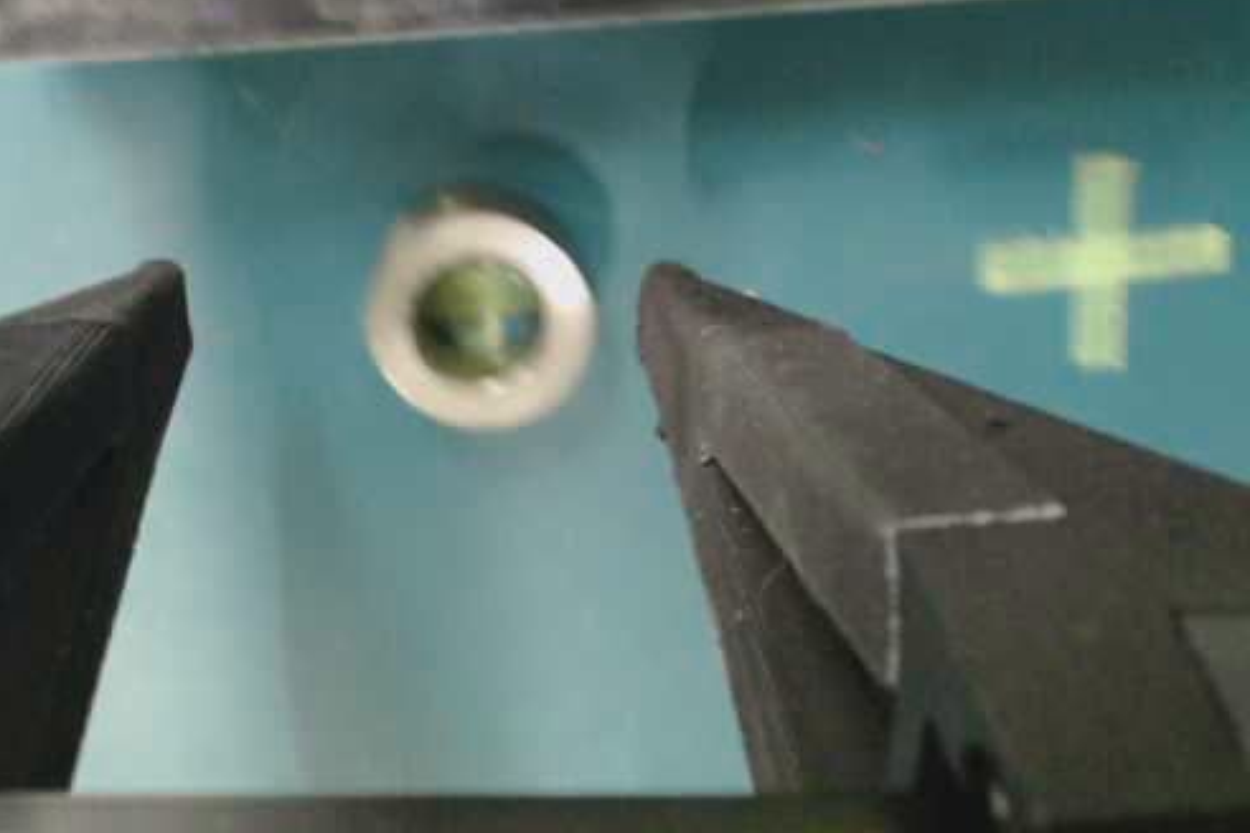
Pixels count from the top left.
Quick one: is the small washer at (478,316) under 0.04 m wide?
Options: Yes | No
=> Yes
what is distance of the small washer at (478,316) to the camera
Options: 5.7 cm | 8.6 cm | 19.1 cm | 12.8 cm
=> 19.1 cm
